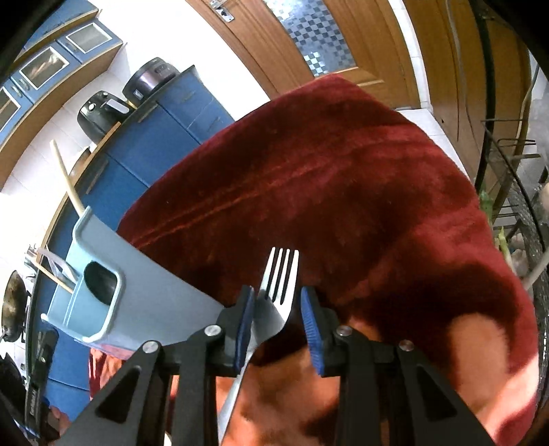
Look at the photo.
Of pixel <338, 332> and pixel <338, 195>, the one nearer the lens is pixel <338, 332>.
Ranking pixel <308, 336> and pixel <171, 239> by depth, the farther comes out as pixel <171, 239>.
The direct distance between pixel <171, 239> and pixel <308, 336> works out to 19 centimeters.
